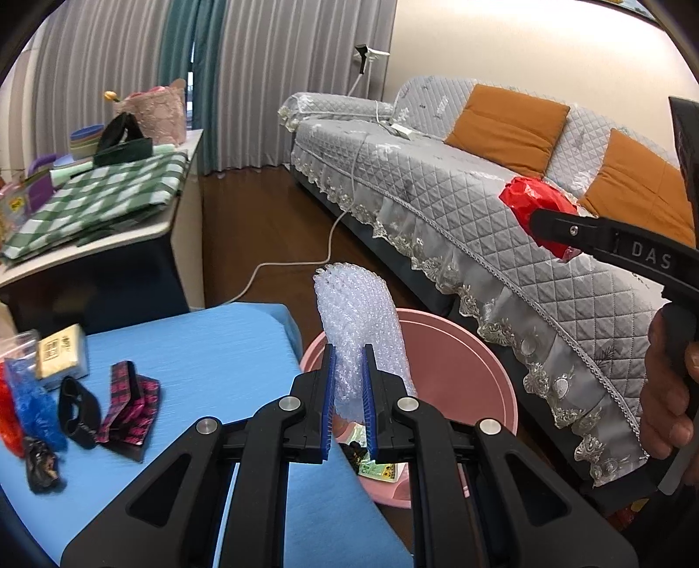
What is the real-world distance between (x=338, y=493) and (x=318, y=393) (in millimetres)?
120

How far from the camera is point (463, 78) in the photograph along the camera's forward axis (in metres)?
1.04

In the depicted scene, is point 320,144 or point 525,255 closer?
point 525,255

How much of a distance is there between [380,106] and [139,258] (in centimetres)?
175.1

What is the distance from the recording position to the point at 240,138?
1.65 metres

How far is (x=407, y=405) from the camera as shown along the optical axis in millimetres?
74

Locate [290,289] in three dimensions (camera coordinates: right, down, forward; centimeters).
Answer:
(-17.3, 1.3, 77.4)

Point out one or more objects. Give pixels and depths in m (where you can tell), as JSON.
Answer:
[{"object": "plaid wrapper", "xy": [131, 397], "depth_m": 0.140}, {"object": "small box", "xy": [62, 353]}, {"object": "white cable", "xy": [295, 264]}, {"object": "blue table", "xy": [197, 350], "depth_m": 0.216}, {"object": "red bag", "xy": [538, 201], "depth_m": 0.133}, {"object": "pink basin", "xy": [462, 372], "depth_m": 0.334}]

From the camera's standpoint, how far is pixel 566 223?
0.361ft

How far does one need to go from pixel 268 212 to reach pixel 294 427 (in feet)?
4.08

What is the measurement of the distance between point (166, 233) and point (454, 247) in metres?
0.53

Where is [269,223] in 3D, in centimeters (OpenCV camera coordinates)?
(-34.5, -26.4, 109.9)

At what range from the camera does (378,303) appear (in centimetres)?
14.3

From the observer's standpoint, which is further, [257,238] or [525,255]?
[257,238]

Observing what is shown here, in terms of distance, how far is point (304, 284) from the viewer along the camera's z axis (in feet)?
2.62

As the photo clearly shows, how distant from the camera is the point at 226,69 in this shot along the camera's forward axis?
1250mm

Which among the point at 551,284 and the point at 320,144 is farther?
the point at 320,144

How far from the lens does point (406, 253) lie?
0.72 meters
